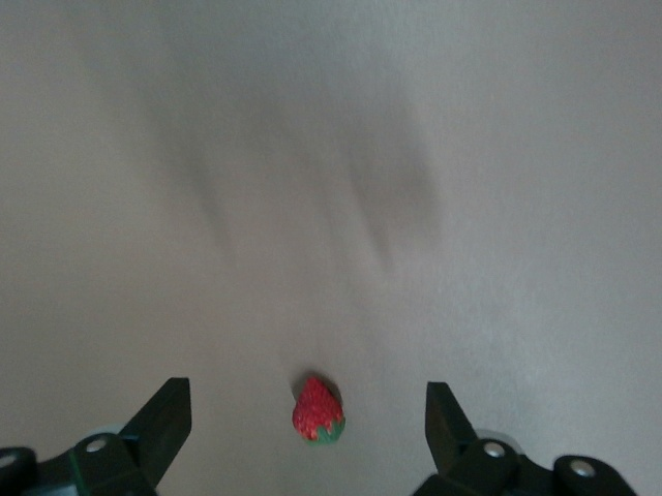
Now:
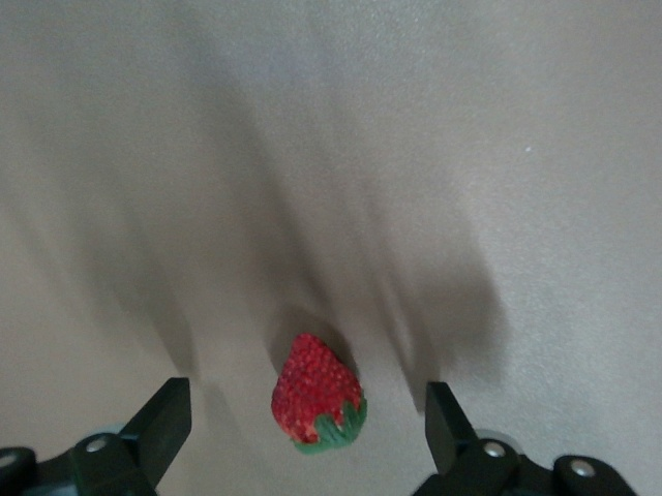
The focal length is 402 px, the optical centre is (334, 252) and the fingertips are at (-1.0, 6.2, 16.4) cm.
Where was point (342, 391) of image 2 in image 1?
[332, 413]
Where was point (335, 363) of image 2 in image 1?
[329, 396]
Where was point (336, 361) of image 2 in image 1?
[329, 395]
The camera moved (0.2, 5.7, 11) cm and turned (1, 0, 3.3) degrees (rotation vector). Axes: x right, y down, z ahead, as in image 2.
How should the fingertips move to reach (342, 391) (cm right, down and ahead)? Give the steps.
In image 1: (332, 413)
Lens distortion: small, but the shift is too small to rely on once the turn is undone
Depth ~ 13.9 cm
Right of the camera = (x - centre x) * depth / focal length = (342 - 334) * 13.9 / 402 = 0.3 cm
Down from the camera = (y - centre y) * depth / focal length = (391 - 252) * 13.9 / 402 = 4.8 cm
From the fingertips = (right, down, depth) - fingertips = (0.3, 4.8, 13.9) - (-1.0, 6.2, 16.4) = (1.3, -1.4, -2.5) cm
Between the fingers? maybe
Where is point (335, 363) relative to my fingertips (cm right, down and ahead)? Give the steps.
In image 1: (329, 396)
Lens distortion: small
With the camera's turn undone = (329, 396) rotated by (-1, 0, -3.3) degrees = (338, 404)
Parallax in y = 404 - 363 = 41 px
Pixels from centre = 404 - 252 = 152 px
Depth = (focal length * move down - pixels from centre * move ahead) / parallax = (402 * 5.7 - 152 * 11) / 41 = (2291.4 - 1672) / 41 = 619.4 / 41 = 15.1 cm
Right of the camera = (x - centre x) * depth / focal length = (335 - 334) * 15.1 / 402 = 0.0 cm
Down from the camera = (y - centre y) * depth / focal length = (363 - 252) * 15.1 / 402 = 4.2 cm
From the fingertips = (right, down, depth) - fingertips = (0.0, 4.2, 15.1) - (-1.0, 6.2, 16.4) = (1.0, -2.0, -1.3) cm
Between the fingers? no
